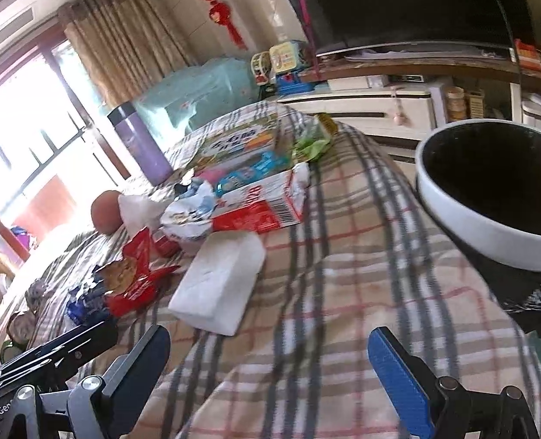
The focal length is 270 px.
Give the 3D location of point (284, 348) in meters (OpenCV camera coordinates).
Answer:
(0.009, 0.078, 0.148)

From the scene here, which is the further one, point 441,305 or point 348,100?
point 348,100

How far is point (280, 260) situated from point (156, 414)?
0.498 ft

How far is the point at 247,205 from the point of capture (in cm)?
23.5

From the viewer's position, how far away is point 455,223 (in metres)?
0.15

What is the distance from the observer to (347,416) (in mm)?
103

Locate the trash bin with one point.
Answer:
(521, 234)

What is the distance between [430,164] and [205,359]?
0.839 feet

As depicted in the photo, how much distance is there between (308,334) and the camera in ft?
0.49

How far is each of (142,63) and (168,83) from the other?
475mm

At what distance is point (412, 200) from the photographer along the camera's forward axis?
190 mm

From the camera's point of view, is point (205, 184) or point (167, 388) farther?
point (205, 184)

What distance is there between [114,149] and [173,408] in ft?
8.59

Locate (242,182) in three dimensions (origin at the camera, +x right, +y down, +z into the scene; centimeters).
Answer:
(-3.2, -4.2, 30.1)

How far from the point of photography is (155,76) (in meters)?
2.11

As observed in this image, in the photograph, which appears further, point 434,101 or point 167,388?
point 434,101

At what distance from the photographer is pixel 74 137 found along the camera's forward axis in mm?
2737

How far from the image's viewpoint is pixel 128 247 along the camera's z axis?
239 mm
